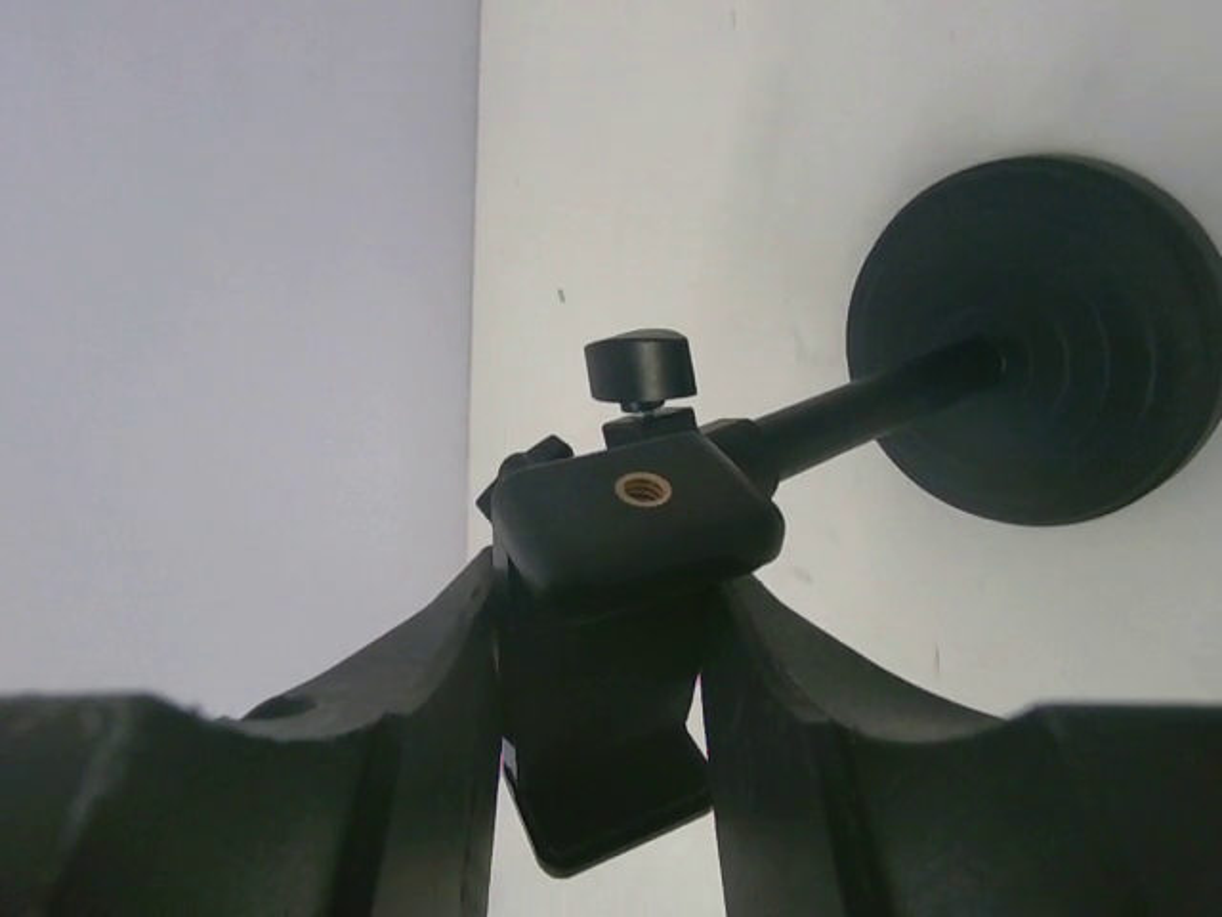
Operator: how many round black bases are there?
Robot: just one
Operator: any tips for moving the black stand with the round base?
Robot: keep a firm grip on it and move it slowly so the base doesn't tip or bump anything.
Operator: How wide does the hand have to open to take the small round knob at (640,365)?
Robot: 2.2 cm
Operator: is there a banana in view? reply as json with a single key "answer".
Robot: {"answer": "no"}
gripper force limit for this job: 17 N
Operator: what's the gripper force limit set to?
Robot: 17 N
